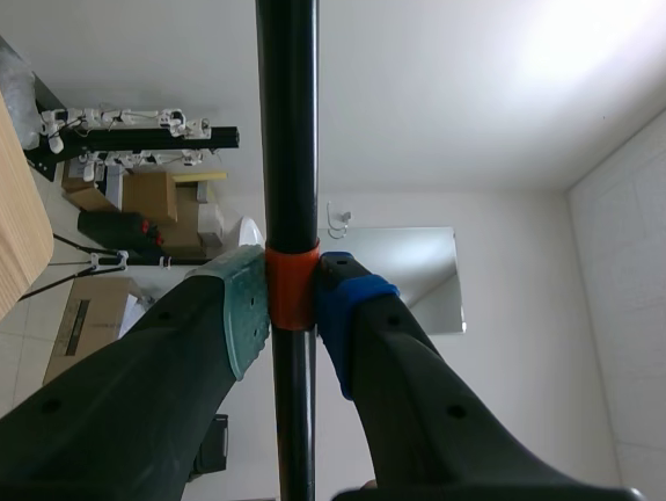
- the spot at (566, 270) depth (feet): 8
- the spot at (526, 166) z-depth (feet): 8
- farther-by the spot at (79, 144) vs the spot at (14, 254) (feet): 4
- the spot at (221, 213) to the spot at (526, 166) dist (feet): 5
